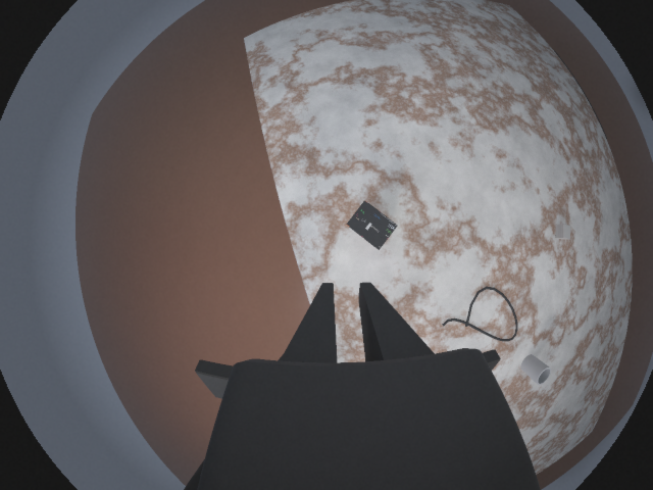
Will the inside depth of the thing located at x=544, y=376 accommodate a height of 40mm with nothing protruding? yes
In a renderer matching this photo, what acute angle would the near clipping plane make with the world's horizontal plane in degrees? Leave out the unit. 11
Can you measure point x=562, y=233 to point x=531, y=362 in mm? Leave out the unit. 281
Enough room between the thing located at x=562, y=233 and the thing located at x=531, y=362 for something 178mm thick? yes
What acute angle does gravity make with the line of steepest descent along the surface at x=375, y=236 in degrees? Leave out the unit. 90
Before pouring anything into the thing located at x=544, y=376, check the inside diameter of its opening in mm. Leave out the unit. 36
